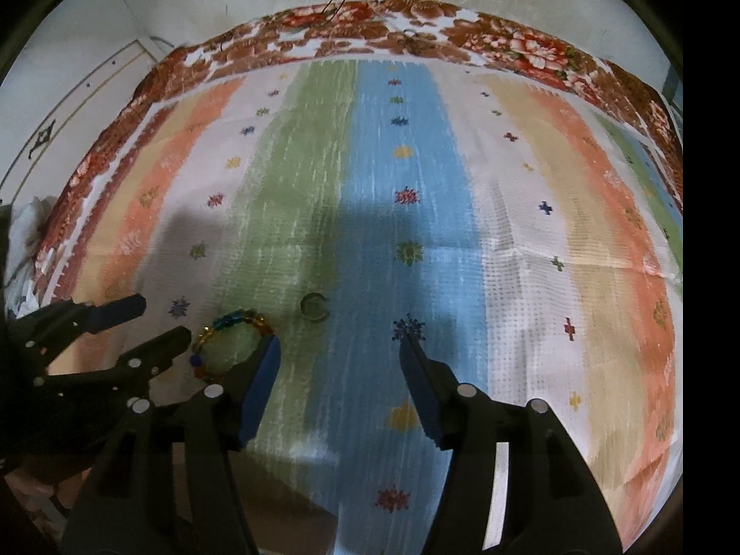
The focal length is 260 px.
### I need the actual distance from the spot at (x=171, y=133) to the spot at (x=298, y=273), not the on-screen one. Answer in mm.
About 404 millimetres apart.

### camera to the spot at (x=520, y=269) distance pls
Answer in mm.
The spot at (x=520, y=269) sits about 175 millimetres away.

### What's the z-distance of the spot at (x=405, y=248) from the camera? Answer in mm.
197 millimetres.

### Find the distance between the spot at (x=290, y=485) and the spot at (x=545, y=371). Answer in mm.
Close to 198 millimetres.

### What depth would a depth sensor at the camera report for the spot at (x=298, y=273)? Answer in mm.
About 201 millimetres from the camera.

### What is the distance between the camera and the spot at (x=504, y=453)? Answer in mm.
120 millimetres from the camera.

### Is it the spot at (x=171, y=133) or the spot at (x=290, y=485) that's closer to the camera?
Should be the spot at (x=290, y=485).

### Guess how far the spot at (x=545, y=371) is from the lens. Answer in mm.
140 millimetres from the camera.

